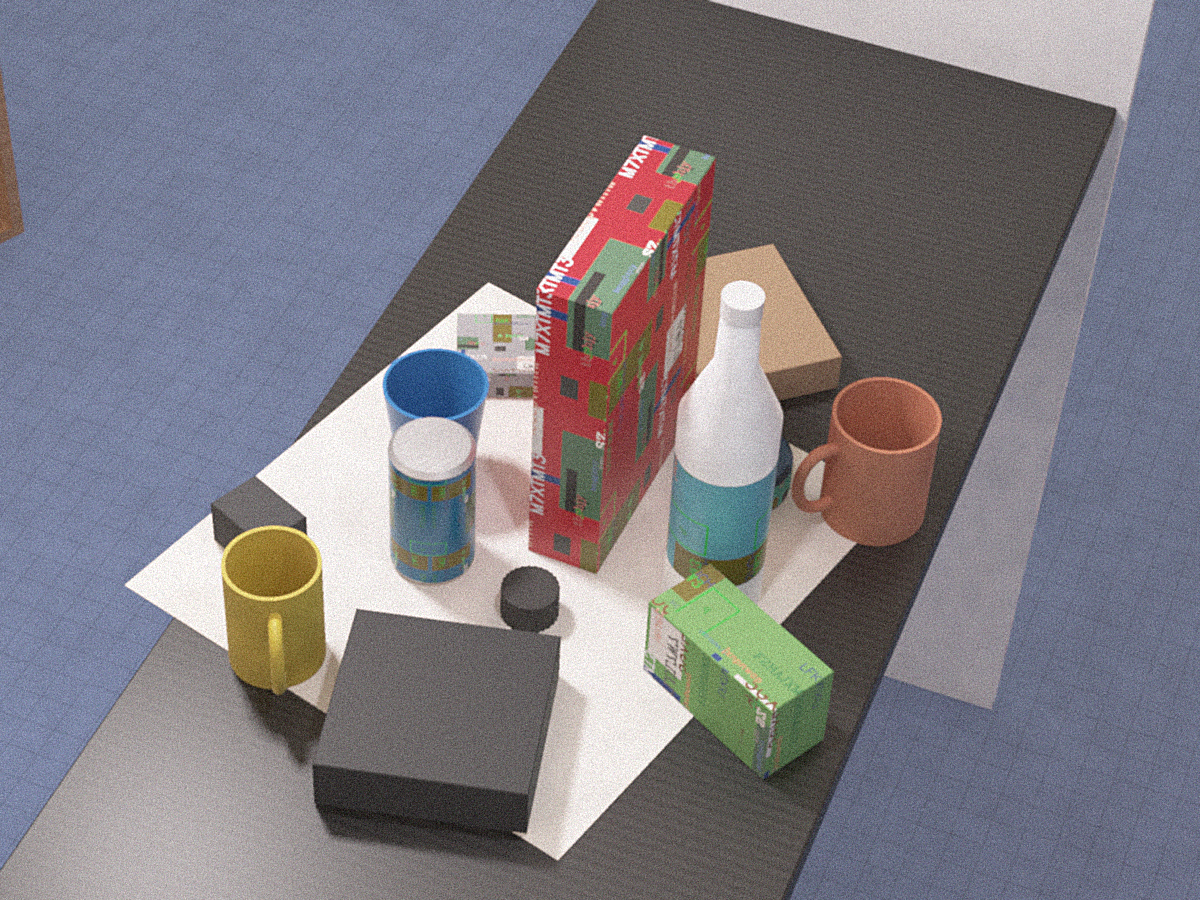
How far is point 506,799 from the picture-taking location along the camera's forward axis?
73.13 inches

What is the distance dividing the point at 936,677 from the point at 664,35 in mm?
938

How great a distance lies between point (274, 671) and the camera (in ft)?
6.227

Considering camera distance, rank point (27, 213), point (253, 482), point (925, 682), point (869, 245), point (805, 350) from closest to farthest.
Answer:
point (253, 482) → point (805, 350) → point (869, 245) → point (925, 682) → point (27, 213)

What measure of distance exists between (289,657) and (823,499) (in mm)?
441

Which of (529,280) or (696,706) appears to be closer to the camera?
(696,706)

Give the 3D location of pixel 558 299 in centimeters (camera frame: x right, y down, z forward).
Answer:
(-2.9, -10.6, 188.0)

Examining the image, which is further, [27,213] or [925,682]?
[27,213]

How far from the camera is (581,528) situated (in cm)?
203.1

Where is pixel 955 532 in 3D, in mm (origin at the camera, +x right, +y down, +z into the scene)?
(395, 92, 2959)

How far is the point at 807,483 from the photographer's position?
2140mm

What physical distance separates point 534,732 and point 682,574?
0.192m

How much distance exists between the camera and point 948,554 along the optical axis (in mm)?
2986

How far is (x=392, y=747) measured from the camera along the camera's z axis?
1875 mm

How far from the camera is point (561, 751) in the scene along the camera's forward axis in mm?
1936

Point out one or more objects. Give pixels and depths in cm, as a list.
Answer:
- box (438, 721): 189.3 cm
- mug (274, 626): 189.6 cm

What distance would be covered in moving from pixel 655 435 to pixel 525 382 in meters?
0.145

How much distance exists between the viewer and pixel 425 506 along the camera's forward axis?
198.0 cm
